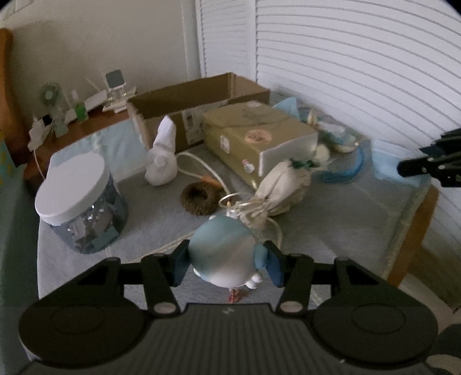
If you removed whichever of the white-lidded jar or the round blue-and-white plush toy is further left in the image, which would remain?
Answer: the round blue-and-white plush toy
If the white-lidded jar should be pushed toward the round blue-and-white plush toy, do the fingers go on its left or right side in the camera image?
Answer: left
